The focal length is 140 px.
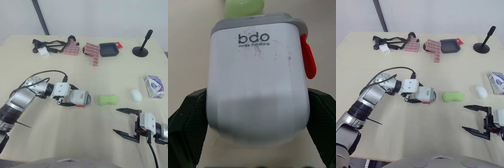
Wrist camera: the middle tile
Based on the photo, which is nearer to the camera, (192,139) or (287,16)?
(192,139)

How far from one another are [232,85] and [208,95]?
0.016 meters

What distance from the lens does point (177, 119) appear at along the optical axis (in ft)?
0.197

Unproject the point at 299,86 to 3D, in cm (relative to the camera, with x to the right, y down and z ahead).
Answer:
(2.6, 0.1, 7.8)

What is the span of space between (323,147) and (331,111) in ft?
0.065

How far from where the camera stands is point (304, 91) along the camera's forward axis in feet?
0.257

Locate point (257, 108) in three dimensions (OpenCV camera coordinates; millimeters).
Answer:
(3, 13, 72)

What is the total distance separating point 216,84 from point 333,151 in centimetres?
6.7

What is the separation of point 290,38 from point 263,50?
2.0 centimetres

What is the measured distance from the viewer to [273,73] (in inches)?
3.09

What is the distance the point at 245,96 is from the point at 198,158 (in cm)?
4.1

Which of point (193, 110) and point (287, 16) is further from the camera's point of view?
point (287, 16)

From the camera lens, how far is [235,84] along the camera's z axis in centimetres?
7.8

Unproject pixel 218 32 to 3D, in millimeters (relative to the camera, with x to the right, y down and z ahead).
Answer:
(-23, -35, 92)

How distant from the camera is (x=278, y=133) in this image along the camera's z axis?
2.81 inches

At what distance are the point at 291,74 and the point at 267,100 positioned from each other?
0.069ft

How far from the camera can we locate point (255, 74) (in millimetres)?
79

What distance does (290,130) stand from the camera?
0.072 m

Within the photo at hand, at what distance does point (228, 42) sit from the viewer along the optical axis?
3.45 inches

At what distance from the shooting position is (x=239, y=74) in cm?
8.0
